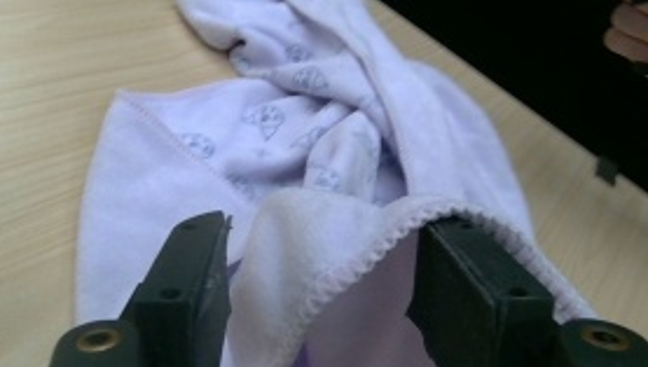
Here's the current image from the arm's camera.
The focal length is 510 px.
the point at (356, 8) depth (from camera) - 39 cm
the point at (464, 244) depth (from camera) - 9 cm
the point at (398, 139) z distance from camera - 31 cm
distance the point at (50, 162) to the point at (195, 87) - 11 cm
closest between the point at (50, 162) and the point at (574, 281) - The point at (50, 162)
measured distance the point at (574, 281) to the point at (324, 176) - 21 cm
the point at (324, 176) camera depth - 27 cm
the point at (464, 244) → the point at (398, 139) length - 23 cm
